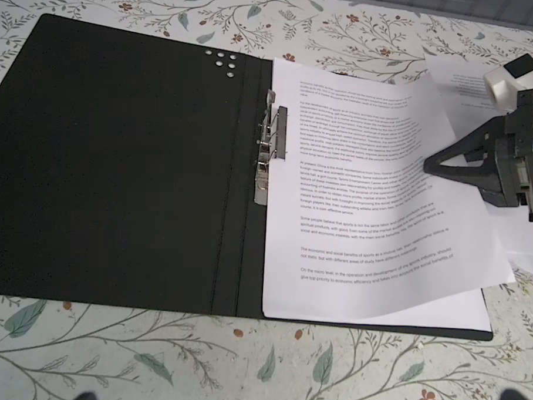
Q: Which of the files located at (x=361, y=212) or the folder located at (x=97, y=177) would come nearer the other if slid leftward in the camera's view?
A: The files
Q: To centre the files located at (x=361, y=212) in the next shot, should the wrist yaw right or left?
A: Right
